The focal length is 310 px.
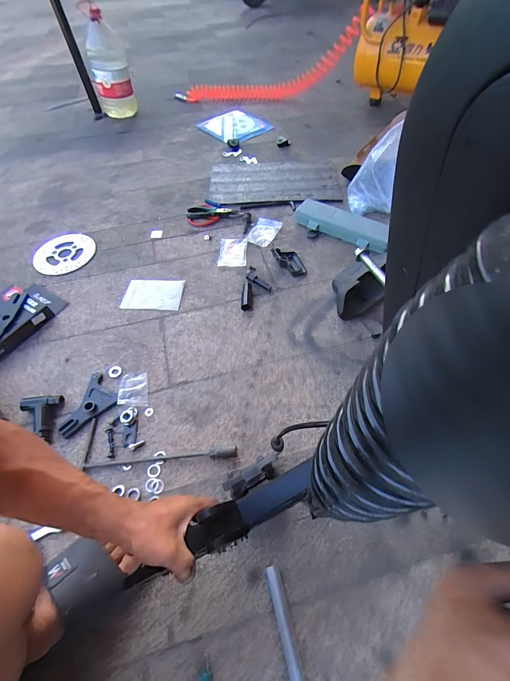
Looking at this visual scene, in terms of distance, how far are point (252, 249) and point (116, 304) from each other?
0.391m

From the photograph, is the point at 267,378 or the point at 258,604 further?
the point at 267,378

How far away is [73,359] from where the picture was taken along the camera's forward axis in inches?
27.22

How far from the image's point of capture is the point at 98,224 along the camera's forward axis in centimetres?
94.5

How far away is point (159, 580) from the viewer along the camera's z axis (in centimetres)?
46.8

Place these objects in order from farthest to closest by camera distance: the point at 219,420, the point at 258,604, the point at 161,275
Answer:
1. the point at 161,275
2. the point at 219,420
3. the point at 258,604

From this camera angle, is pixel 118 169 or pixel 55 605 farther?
pixel 118 169

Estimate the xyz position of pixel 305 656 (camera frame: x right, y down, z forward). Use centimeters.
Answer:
(6.9, 43.1, 42.1)

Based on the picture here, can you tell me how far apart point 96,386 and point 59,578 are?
33.1 cm

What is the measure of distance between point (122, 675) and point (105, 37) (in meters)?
1.729

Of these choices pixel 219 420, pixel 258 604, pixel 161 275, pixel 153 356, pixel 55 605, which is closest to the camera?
pixel 55 605

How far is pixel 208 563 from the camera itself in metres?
0.483

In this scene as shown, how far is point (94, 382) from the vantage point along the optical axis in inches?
25.88

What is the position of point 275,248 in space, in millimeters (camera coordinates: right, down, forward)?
(58, -261, 870)

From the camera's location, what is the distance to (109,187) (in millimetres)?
1006

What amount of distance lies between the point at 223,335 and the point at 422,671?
61.0 cm

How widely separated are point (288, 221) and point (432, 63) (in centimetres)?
88.3

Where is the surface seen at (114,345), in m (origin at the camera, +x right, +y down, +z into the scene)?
(-0.323, 0.011, 0.707)

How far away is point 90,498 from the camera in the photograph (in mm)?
336

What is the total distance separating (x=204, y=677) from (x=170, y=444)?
12.70 inches

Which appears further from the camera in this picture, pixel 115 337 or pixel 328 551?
pixel 115 337

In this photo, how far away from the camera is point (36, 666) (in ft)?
1.346

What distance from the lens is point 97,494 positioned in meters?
0.341
